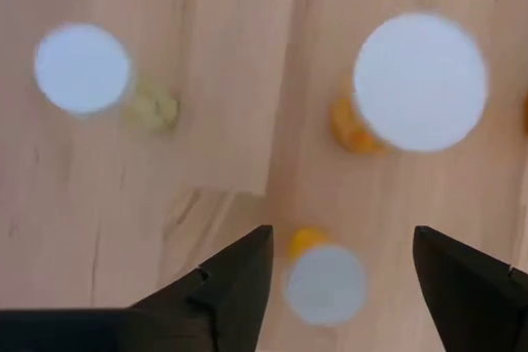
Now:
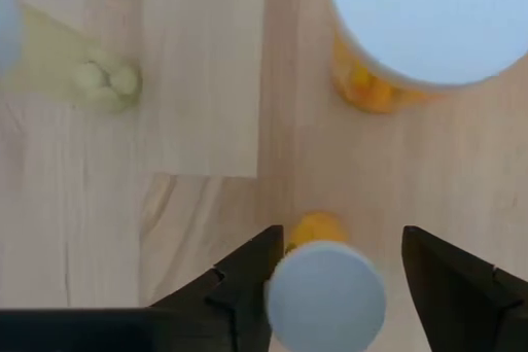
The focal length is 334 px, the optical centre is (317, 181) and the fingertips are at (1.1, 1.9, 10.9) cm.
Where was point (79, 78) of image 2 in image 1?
[137, 106]
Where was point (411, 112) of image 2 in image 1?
[386, 158]
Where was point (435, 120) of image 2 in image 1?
[403, 165]
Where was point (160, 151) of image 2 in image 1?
[186, 168]
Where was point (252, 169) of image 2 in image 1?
[262, 188]
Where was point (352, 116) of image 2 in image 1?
[342, 156]
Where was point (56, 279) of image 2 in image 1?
[85, 267]
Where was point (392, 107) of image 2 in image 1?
[372, 153]
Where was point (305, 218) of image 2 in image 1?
[301, 230]
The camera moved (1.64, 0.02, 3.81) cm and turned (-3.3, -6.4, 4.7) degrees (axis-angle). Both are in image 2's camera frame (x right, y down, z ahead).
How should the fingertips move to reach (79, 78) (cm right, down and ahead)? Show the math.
Match in image 1: (137, 106)
Lens distortion: small
With the camera's turn undone = (137, 106) rotated by (3.3, 6.4, -4.7) degrees = (175, 103)
Disparity in x = 175 - 79 = 96 px
Pixels from centre = 175 - 317 = -142 px
Depth = (focal length * move right - pixels from centre * move ahead) / disparity = (334 * 1.64 - (-142) * 3.81) / 96 = (547.76 - (-541.02)) / 96 = 1088.78 / 96 = 11.3 cm
Right of the camera = (x - centre x) * depth / focal length = (79 - 317) * 11.3 / 334 = -8.1 cm
Down from the camera = (y - centre y) * depth / focal length = (78 - 181) * 11.3 / 334 = -3.5 cm
From the fingertips = (right, down, depth) - fingertips = (-8.1, -3.5, 11.3) - (1.1, 1.9, 10.9) = (-9.2, -5.4, 0.4) cm
Between the fingers? no
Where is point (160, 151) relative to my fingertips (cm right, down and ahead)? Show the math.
Match in image 1: (186, 168)
Lens distortion: small
With the camera's turn undone = (186, 168) rotated by (3.3, 6.4, -4.7) degrees = (226, 158)
Disparity in x = 226 - 160 = 66 px
Pixels from centre = 226 - 317 = -91 px
Depth = (focal length * move right - pixels from centre * move ahead) / disparity = (334 * 1.64 - (-91) * 3.81) / 66 = (547.76 - (-346.71)) / 66 = 894.47 / 66 = 13.6 cm
Right of the camera = (x - centre x) * depth / focal length = (160 - 317) * 13.6 / 334 = -6.4 cm
Down from the camera = (y - centre y) * depth / focal length = (151 - 181) * 13.6 / 334 = -1.2 cm
From the fingertips = (right, down, depth) - fingertips = (-6.4, -1.2, 13.6) - (1.1, 1.9, 10.9) = (-7.5, -3.1, 2.7) cm
Between the fingers? no
